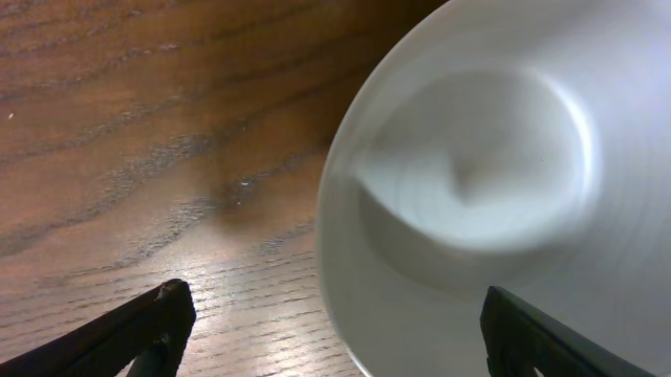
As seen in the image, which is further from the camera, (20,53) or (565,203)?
(565,203)

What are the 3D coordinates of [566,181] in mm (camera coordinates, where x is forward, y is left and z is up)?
(131, -91, 2)

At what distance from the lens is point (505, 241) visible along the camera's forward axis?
5.32 inches

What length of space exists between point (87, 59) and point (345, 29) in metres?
0.083

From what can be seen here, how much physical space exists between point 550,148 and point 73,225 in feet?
0.577

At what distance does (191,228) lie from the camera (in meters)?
0.123

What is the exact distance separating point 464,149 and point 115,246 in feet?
0.432

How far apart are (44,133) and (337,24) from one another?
10.3cm

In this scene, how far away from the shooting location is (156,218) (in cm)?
12.1

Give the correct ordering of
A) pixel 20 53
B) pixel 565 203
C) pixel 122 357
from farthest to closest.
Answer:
1. pixel 565 203
2. pixel 20 53
3. pixel 122 357

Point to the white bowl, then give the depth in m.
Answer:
(503, 157), 0.127 m

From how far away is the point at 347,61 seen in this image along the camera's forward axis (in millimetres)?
115

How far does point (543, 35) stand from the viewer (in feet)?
0.345

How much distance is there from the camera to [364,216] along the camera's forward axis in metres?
0.126

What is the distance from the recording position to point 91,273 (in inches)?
4.85

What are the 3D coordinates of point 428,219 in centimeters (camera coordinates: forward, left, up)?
(13.0, -3.7, -1.2)

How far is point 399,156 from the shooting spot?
12.3 cm

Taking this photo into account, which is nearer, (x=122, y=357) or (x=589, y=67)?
(x=122, y=357)
